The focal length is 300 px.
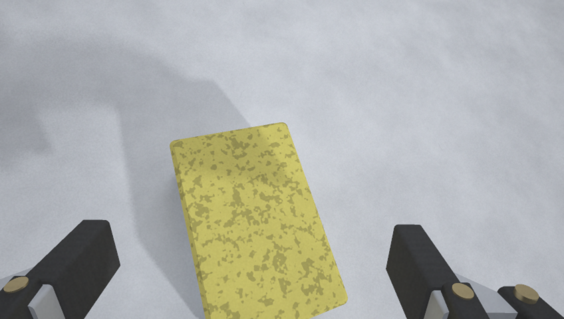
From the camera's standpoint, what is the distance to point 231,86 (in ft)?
0.662

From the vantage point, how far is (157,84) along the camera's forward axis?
0.189m

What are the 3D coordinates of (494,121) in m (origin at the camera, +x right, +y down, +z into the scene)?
(0.176, -0.032, 0.249)

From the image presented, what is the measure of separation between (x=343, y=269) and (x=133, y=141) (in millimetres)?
141

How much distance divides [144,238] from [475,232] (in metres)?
0.206

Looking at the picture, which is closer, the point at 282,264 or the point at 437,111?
the point at 282,264

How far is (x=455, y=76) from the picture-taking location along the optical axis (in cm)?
25.9

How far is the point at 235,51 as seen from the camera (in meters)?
0.214

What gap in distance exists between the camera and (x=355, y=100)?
0.729 feet

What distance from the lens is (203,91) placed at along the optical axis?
0.641ft

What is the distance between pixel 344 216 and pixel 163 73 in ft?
0.481

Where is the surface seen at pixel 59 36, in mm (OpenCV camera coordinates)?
(-138, -76, 186)

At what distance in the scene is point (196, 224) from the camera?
4.94 inches

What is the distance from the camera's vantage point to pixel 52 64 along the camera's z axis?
0.585ft

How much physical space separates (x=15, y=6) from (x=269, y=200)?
20.3cm

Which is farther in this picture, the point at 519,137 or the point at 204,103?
the point at 519,137

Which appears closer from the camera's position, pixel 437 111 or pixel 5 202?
pixel 5 202
